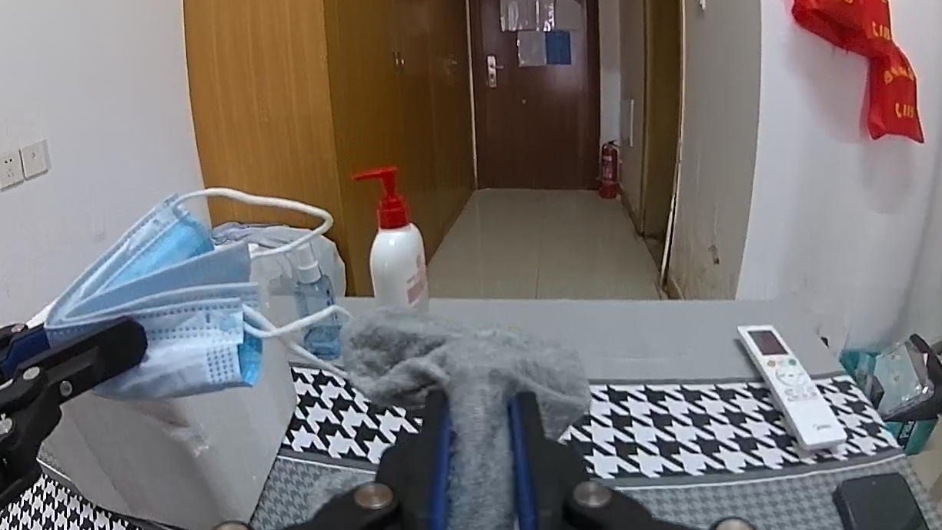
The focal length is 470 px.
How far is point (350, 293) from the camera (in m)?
1.610
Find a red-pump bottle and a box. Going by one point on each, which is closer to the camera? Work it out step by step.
Red-pump bottle: at (397, 261), depth ≈ 40.2 cm
Box: at (188, 438), depth ≈ 23.2 cm
Depths: 23.2 < 40.2
Closer to the camera: box
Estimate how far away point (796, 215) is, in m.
1.163
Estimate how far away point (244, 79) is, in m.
1.343
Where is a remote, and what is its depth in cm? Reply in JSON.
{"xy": [792, 384], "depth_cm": 36.4}
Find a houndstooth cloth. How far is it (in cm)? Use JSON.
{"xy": [673, 445], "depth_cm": 34.6}
